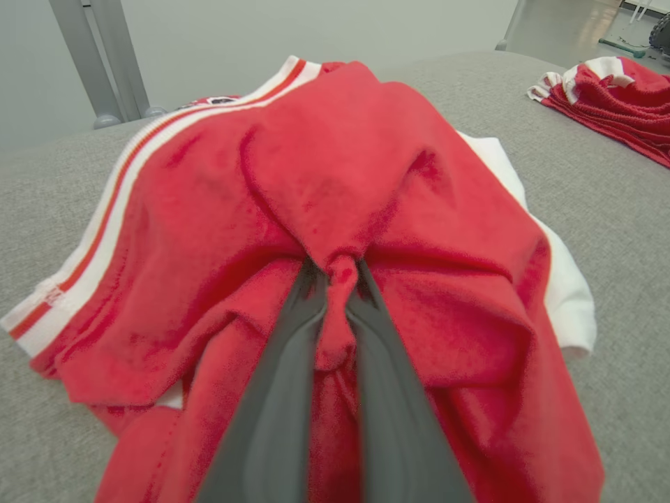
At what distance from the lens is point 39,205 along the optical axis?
0.575 feet

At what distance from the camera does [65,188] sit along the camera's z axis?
0.187 metres

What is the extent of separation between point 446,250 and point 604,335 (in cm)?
12.2

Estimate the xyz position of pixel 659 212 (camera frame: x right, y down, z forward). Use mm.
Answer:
(223, -27, 233)

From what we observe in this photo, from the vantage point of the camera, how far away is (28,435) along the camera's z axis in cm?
10.4

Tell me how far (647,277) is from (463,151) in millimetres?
150

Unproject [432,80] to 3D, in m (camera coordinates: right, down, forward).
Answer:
(0.105, -0.184, 0.363)

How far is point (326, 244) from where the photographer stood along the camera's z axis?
0.279 ft

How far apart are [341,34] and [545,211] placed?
1.868 ft

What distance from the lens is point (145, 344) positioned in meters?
0.099

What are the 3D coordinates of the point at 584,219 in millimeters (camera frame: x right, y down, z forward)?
(155, -20, 214)

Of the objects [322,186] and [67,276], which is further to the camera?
[67,276]

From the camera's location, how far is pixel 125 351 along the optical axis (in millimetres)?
101

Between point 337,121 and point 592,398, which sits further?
point 592,398

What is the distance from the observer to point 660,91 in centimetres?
28.3

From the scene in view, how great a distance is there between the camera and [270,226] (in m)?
0.090

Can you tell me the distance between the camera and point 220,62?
0.528 m

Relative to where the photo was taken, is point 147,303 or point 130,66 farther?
point 130,66

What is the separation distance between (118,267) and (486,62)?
0.489 meters

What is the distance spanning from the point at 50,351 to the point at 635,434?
0.215m

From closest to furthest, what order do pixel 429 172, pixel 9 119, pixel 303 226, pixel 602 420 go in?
1. pixel 303 226
2. pixel 429 172
3. pixel 602 420
4. pixel 9 119

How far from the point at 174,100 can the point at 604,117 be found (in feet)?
1.833

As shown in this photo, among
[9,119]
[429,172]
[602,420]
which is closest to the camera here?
[429,172]
